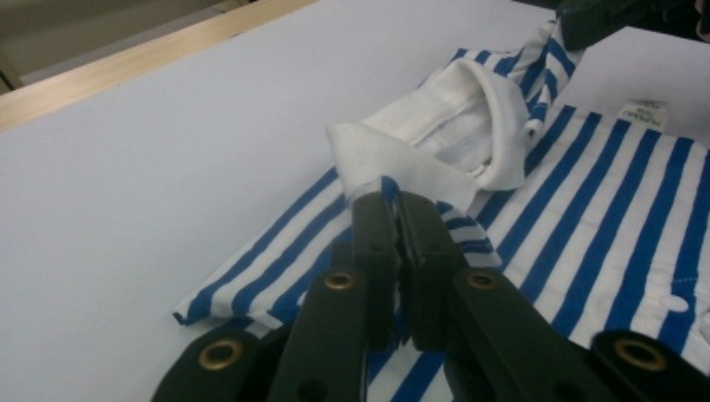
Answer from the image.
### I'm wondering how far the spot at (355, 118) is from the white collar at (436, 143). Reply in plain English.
The straight-line distance between the white collar at (436, 143) and the spot at (355, 118) is 9 cm.

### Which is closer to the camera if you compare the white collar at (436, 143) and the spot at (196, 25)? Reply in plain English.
Between the white collar at (436, 143) and the spot at (196, 25), the one more in the foreground is the white collar at (436, 143).

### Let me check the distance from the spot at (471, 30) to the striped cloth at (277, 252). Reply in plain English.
Between the spot at (471, 30) and the striped cloth at (277, 252), the distance is 31 cm.

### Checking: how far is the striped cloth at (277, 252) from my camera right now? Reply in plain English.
The range from the camera to the striped cloth at (277, 252) is 19 cm.

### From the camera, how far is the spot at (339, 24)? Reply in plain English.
The spot at (339, 24) appears at a camera distance of 38 cm.

